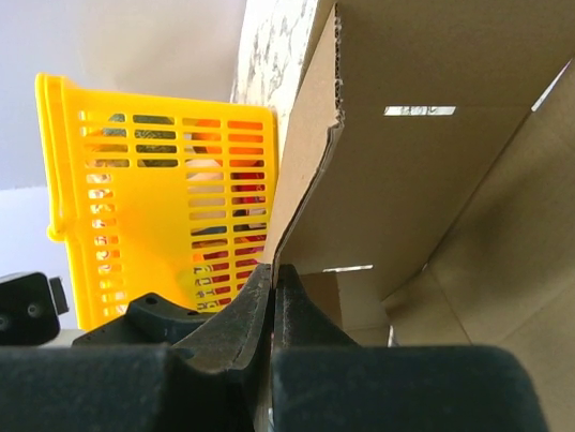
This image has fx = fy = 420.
Prompt: how far away is the point at column 250, row 314 from the camera in this shot
Measure in cm. Answer in JSON.
Response: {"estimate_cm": 9.9}

Prompt: Which is nearest the camera out of the point at column 188, row 281 and the point at column 379, row 100? Answer in JSON.
Response: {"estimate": "point at column 379, row 100"}

Prompt: distance from camera to the point at column 251, row 100 (cm)? Answer in JSON.
Response: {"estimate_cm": 61.5}

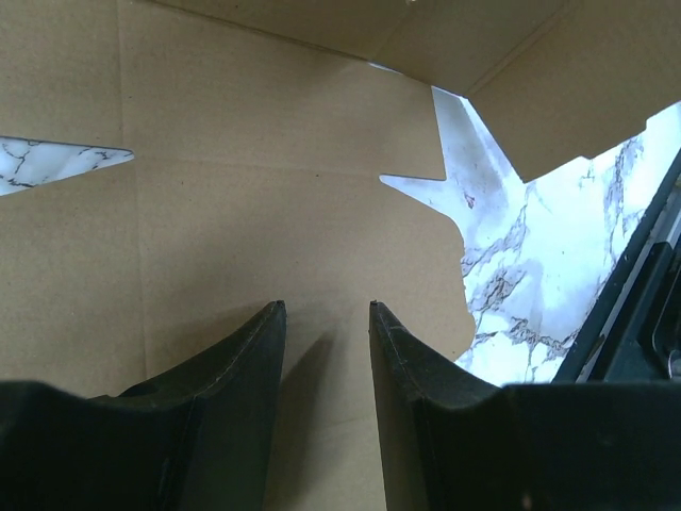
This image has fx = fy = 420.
Prompt: how far away is the point at column 53, row 372 from the camera in this shot
Measure in cm. Answer in JSON.
Response: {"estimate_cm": 11.7}

Prompt: Which is nearest the camera out of the point at column 660, row 343 and the point at column 458, row 133? Answer in JSON.
Response: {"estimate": "point at column 458, row 133"}

Prompt: distance from camera to the point at column 202, row 142 (cm)? Answer in JSON.
Response: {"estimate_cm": 15.1}

